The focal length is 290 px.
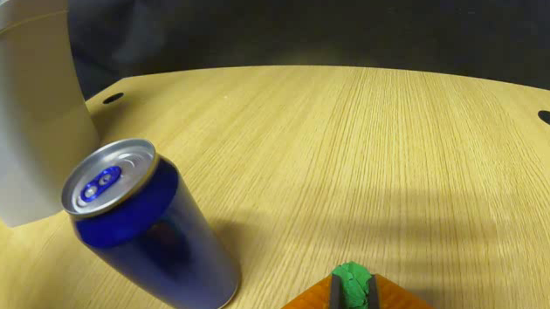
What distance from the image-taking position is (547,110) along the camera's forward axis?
0.881 ft

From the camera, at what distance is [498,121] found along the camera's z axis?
10.54 inches

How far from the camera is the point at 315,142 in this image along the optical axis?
29.0 centimetres

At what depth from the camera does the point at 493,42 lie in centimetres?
31.0

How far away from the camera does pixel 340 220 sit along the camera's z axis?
0.661 feet

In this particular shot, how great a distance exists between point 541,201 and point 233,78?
0.496 metres

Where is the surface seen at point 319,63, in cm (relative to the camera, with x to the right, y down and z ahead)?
(7.3, -18.8, 47.7)

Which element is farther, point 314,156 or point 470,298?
point 314,156

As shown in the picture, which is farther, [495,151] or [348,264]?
[495,151]

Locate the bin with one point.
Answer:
[16,119]

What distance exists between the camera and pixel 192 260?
129mm

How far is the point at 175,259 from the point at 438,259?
0.164 m

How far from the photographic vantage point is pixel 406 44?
15.19 inches

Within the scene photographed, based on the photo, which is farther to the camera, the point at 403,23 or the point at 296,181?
the point at 403,23

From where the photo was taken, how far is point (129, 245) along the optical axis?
0.101 metres

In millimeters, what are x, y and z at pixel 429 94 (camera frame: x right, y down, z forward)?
(216, -101, 346)

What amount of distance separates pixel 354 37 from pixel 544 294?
0.461 metres

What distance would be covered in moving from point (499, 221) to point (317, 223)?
5.89 inches
